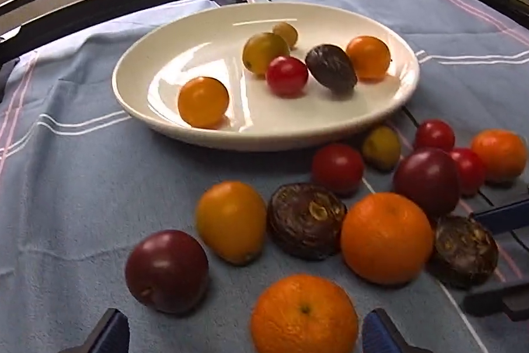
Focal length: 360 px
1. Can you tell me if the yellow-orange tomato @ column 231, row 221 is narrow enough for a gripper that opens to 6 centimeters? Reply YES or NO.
YES
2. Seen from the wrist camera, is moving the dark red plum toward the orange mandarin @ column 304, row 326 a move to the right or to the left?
Right
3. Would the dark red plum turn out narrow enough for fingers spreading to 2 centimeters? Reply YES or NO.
NO
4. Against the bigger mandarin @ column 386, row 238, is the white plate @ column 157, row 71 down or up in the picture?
Up
